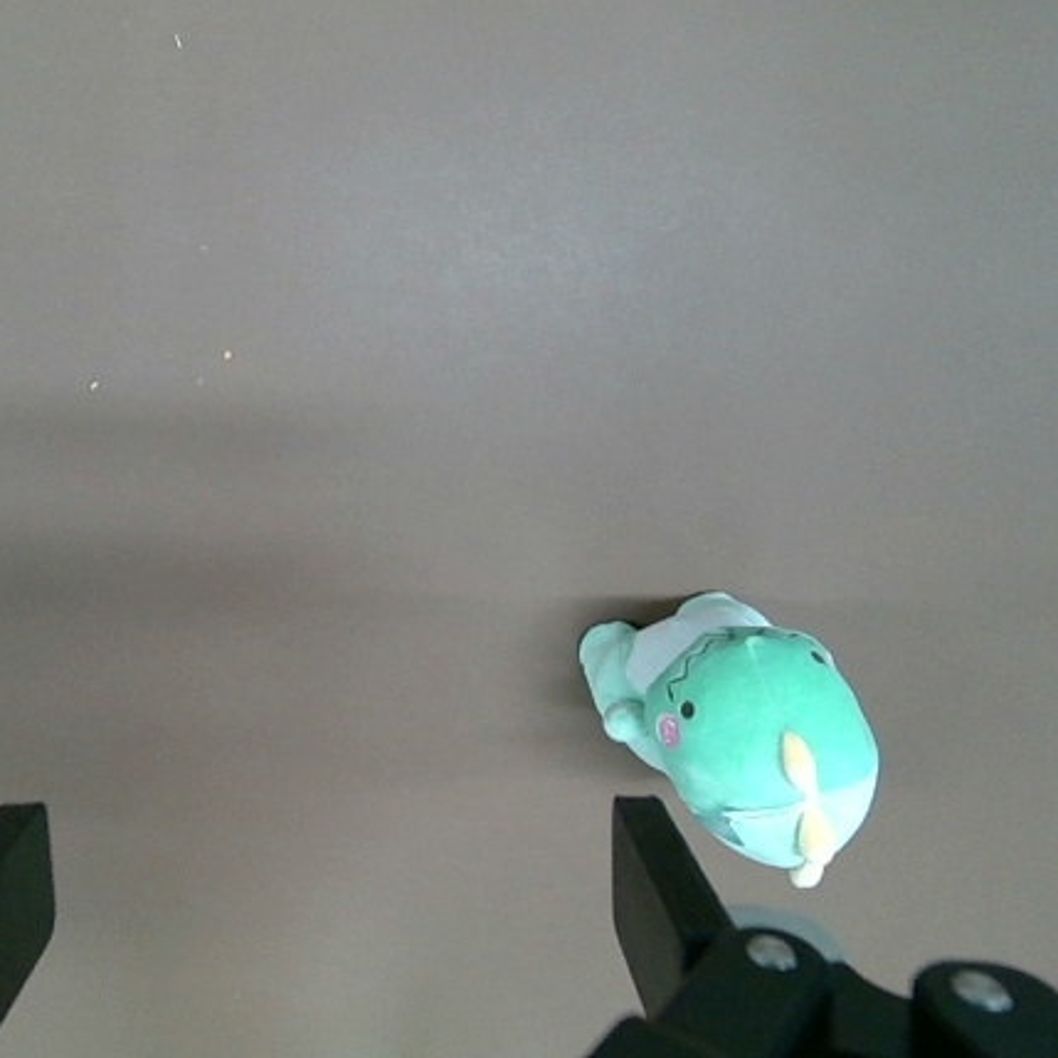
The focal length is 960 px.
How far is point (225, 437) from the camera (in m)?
0.577
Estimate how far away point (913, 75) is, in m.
0.554
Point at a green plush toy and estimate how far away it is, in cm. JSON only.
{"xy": [733, 731], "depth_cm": 43.4}
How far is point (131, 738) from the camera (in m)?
0.605
